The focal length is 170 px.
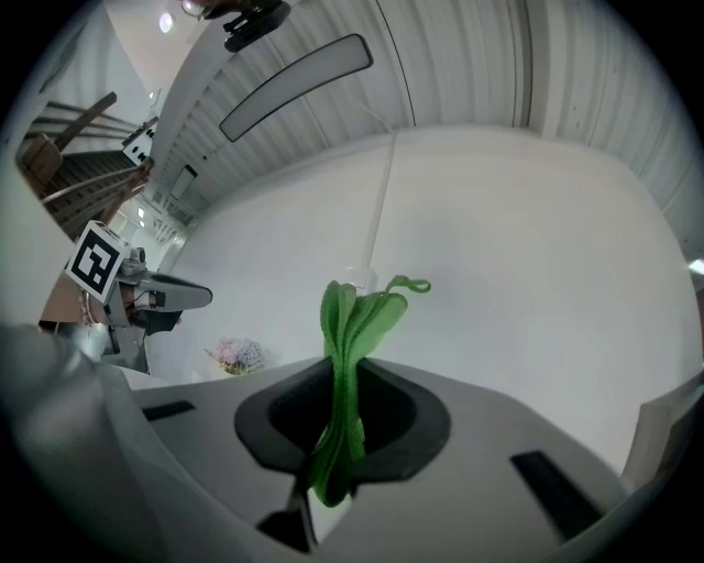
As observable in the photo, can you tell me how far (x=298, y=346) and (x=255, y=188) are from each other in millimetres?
1697

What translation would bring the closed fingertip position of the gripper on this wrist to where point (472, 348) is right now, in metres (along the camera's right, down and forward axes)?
(0.289, 0.108, 0.207)

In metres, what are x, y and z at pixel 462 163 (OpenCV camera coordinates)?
(0.514, -0.523, 0.579)

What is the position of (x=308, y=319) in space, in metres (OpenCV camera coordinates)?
(-0.131, 0.132, 0.515)

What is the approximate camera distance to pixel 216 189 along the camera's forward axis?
1.991 m

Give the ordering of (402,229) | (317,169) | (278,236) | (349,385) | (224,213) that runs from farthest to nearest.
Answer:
(224,213) > (317,169) > (278,236) > (402,229) > (349,385)

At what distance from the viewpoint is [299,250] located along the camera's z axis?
69.0cm

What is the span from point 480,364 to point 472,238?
0.351 meters

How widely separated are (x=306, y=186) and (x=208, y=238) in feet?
4.274

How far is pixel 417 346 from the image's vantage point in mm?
365

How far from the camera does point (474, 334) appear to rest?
0.324 metres

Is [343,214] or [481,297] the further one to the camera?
[343,214]

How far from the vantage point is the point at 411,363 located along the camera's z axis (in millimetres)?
352

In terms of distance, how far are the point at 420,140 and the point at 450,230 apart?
0.758m

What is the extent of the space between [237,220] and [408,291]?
1.474 m

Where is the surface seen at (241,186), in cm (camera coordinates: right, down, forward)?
(-146.9, -125.2, 185.8)

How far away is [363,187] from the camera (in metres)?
0.730

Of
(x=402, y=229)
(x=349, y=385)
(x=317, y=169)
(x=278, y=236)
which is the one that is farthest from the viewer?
(x=317, y=169)

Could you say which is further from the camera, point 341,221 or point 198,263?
point 198,263

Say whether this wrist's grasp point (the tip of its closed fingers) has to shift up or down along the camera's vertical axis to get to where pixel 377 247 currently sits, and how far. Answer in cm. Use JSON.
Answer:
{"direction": "up", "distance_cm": 15.3}

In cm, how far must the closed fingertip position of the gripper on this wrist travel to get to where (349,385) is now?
2.0

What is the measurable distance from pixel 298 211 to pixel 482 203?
84.2 cm

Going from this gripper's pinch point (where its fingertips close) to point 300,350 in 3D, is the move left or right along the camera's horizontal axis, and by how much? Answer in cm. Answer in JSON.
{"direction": "left", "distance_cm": 14.2}

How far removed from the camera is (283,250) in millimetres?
738

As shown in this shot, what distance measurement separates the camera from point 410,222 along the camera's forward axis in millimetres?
535

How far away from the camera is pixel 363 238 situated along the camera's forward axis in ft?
1.917
